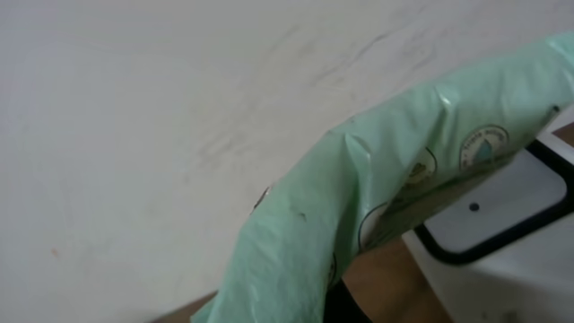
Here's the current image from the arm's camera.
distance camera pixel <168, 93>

24.7cm.

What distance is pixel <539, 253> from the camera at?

11.1cm.

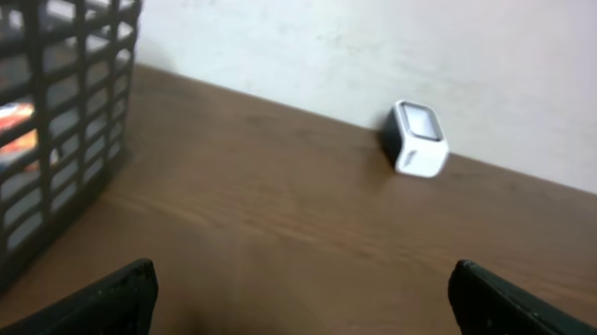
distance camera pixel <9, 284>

22.2cm.

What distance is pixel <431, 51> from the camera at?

55.1cm.

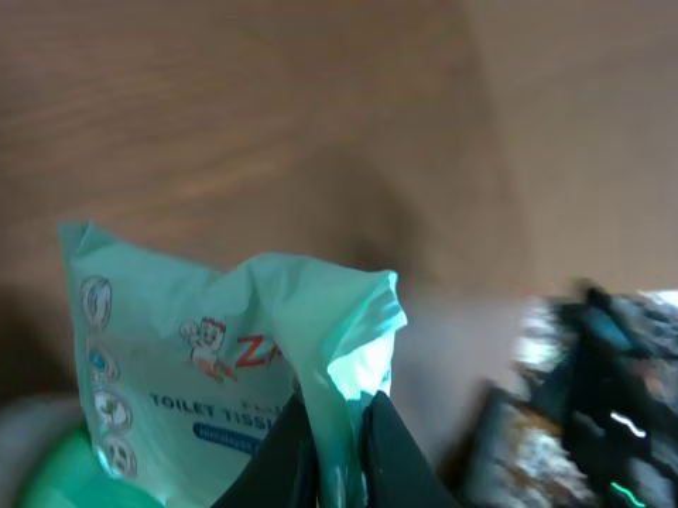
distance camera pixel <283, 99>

36.6cm.

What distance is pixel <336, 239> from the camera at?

40.0cm.

